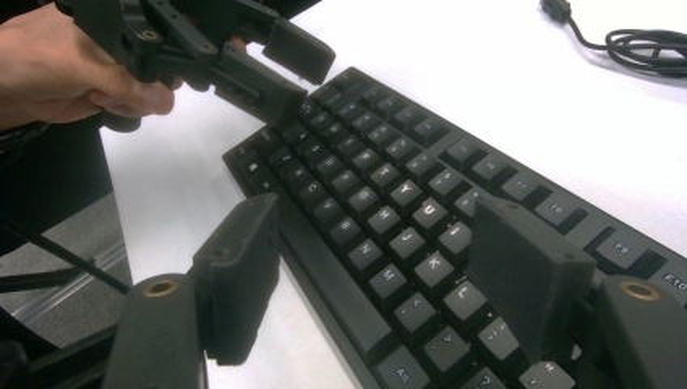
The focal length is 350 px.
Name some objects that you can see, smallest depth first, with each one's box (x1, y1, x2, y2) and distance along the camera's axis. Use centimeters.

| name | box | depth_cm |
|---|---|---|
| black computer keyboard | [224, 68, 687, 389] | 19.9 |
| coiled black cable | [541, 0, 687, 78] | 22.5 |

